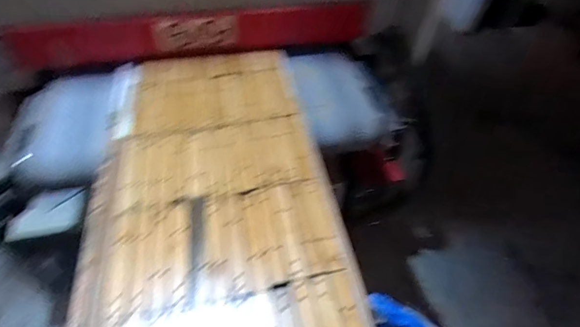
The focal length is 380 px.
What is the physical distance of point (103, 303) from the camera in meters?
0.542

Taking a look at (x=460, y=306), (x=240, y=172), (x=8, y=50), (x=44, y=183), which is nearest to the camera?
(x=240, y=172)

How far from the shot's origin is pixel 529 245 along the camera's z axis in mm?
1490

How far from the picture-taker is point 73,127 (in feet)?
2.811

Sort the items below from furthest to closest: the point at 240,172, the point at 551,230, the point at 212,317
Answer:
the point at 551,230
the point at 240,172
the point at 212,317

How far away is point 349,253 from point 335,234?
3.9 cm

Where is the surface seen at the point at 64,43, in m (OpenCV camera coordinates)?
(-0.536, -0.286, 0.896)

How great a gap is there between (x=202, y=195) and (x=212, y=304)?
203 mm

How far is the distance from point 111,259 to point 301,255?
0.956 feet

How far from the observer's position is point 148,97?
878 millimetres

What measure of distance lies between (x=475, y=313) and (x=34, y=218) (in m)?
1.665

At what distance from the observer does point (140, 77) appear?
914 millimetres

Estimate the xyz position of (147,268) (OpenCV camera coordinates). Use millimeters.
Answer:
(-215, 158, 575)

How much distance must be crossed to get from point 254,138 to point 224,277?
306mm

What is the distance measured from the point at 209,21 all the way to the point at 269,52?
0.559 feet

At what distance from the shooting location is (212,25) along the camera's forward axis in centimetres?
96.0

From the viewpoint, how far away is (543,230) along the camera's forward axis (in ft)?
4.899

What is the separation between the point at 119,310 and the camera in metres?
0.536

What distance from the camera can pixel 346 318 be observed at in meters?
0.531

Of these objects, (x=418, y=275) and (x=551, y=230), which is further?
(x=418, y=275)

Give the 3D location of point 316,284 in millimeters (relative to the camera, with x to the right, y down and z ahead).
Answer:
(39, 179, 562)

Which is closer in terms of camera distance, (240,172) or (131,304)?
(131,304)
